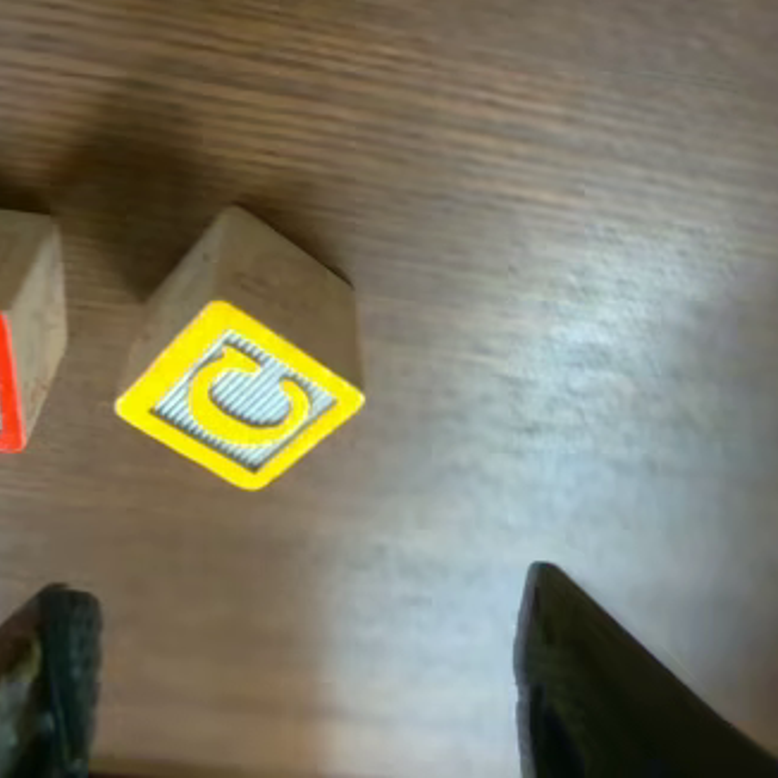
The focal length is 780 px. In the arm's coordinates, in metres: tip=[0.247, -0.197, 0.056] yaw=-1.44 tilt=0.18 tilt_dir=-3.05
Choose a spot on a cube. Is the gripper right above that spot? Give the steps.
Cube: pixel (244, 368)
Where the gripper would land: (278, 424)
Gap right in the image ≈ -0.005 m
Gap up in the image ≈ 0.012 m
Image right, in the arm's axes = (cos(yaw), sin(yaw)) = (cos(-1.44), sin(-1.44)) = (0.130, -0.991)
Image up, in the arm's axes = (-sin(yaw), cos(yaw)) = (0.991, 0.130)
Move = gap right * image right + gap up * image up = -0.005 * (0.130, -0.991) + 0.012 * (0.991, 0.130) = (0.011, 0.007) m
Goal = tip + move = (0.247, -0.197) + (0.011, 0.007) = (0.258, -0.190) m
Distance to move = sqrt(0.011^2 + 0.007^2) = 0.013 m
Lined up (within 0.02 m)? 0.013 < 0.02, so yes
